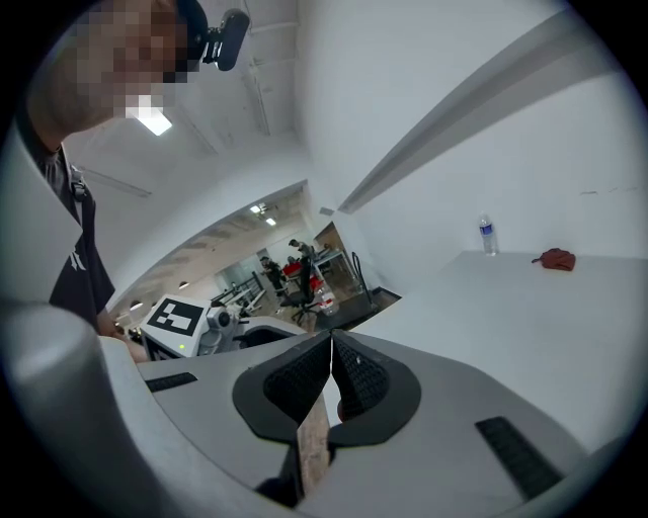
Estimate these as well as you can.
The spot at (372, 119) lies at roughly 25.2 inches from the camera.
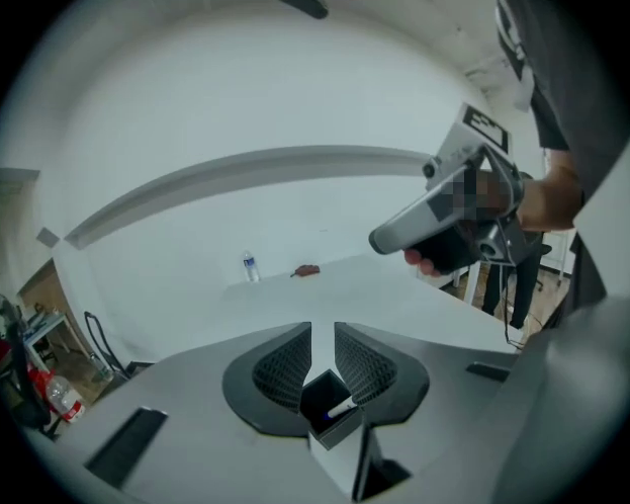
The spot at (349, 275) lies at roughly 29.6 inches from the camera.
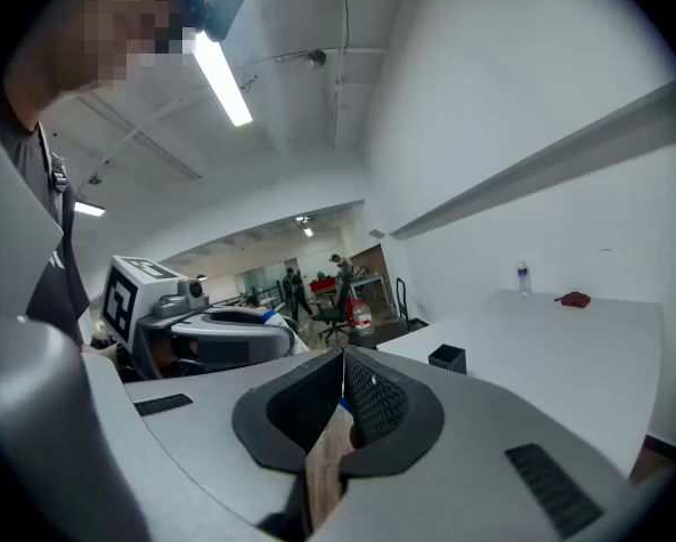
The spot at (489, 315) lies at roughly 26.9 inches from the camera.
